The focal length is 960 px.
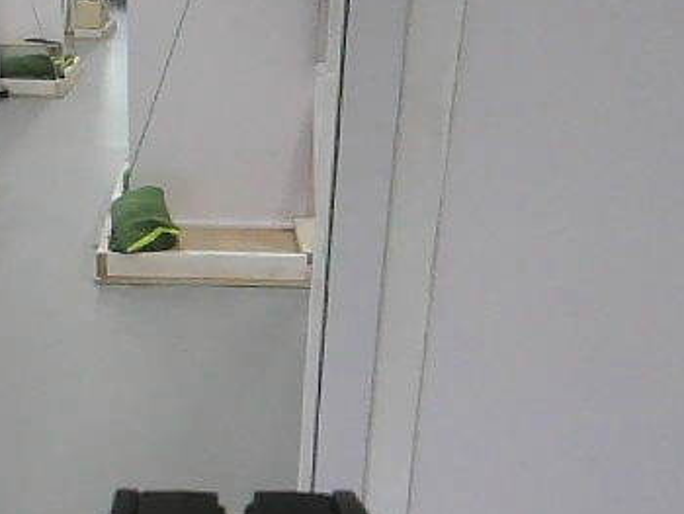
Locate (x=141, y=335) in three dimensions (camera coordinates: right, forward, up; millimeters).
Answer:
(-529, 2517, -207)

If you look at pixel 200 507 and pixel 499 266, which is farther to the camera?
pixel 499 266

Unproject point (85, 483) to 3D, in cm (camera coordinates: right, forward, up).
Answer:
(-50.2, 184.4, -44.6)

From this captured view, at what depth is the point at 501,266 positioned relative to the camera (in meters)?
0.545

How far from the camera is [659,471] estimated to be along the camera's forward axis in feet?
1.973

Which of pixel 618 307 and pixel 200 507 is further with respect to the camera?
pixel 618 307

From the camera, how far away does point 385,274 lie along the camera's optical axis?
534mm

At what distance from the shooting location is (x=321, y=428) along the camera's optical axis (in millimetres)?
559

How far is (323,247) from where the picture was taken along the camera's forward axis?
53.6 centimetres

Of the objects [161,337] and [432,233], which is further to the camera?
[161,337]

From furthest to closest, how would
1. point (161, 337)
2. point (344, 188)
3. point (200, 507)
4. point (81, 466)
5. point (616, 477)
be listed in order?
point (161, 337) > point (81, 466) > point (616, 477) > point (344, 188) > point (200, 507)

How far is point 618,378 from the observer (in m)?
0.577

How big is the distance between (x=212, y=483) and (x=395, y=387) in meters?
1.430

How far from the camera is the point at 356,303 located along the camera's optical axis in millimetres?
535

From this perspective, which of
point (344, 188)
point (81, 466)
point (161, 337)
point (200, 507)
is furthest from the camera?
point (161, 337)

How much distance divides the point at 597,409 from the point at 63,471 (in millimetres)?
1509

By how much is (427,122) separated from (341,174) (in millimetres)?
52

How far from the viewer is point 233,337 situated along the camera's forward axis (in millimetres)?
2544

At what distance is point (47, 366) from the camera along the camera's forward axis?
2309 mm

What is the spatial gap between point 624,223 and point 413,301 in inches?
4.72

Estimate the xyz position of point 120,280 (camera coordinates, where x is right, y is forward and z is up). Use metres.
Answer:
(-0.664, 2.856, -0.070)

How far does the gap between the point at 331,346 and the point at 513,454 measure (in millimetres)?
131

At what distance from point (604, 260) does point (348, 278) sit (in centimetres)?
14.1
